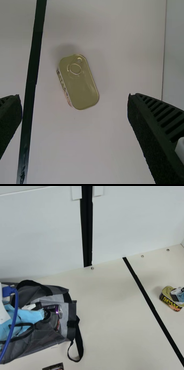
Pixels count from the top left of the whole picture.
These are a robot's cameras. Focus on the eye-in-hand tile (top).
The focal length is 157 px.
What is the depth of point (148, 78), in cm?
38.2
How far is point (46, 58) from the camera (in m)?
0.32
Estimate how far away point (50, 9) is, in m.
0.32
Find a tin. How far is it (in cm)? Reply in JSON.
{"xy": [81, 87], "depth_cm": 28.4}
